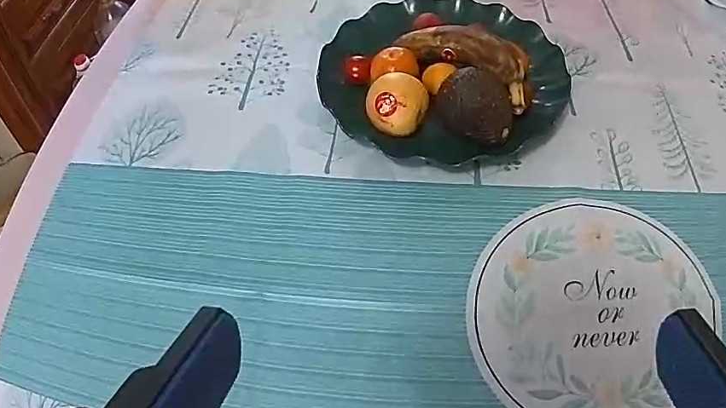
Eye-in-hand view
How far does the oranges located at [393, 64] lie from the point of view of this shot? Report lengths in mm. around 475 millimeters
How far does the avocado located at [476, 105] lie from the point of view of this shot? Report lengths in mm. around 425 millimeters
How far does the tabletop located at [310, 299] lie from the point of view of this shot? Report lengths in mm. around 367 millimeters
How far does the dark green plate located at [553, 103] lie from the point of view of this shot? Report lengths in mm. around 476 millimeters
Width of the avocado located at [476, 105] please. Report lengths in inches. around 2.7 inches
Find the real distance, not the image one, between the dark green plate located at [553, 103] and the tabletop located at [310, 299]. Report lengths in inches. around 10.8 inches
